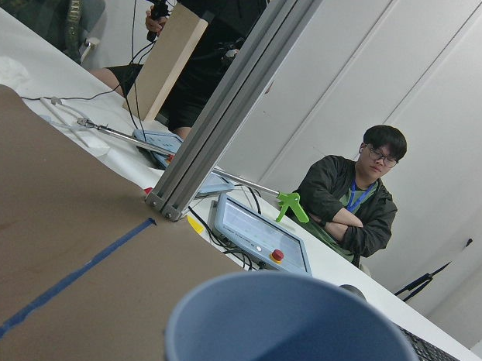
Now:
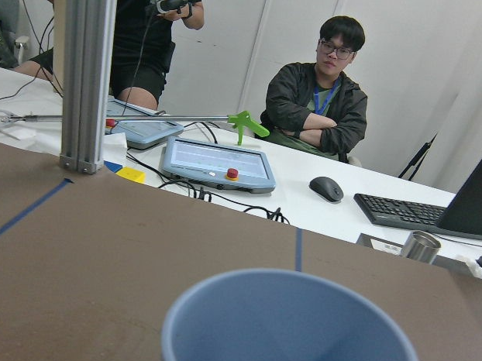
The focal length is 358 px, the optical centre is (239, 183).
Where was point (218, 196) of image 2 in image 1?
hidden
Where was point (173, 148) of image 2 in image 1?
[224, 206]
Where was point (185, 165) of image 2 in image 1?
[235, 230]
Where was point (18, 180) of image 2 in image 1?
[108, 205]
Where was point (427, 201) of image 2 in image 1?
[439, 345]
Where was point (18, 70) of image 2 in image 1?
[95, 74]
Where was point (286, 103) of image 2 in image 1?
[323, 190]
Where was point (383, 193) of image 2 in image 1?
[401, 321]
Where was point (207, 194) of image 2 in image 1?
[250, 268]
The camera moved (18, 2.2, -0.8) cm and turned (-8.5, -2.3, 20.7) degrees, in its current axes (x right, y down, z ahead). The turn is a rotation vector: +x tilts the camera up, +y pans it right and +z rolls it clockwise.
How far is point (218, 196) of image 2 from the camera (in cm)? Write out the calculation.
Match in image 1: hidden, so can't triangulate
Depth by eye ≈ 85.6 cm
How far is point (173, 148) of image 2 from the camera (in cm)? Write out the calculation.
Match in image 1: (224, 206)
Lens distortion: small
Without the rotation = (224, 206) rotated by (8.5, 2.3, -20.7) degrees = (238, 155)
Shift in x = 238 - 173 = 65 px
Pixels from centre = 238 - 239 = -1 px
Depth = (focal length * move right - pixels from centre * move ahead) / shift = (358 * 18 - (-1) * (-0.8)) / 65 = (6444 - 0.8) / 65 = 6443.2 / 65 = 99.1 cm
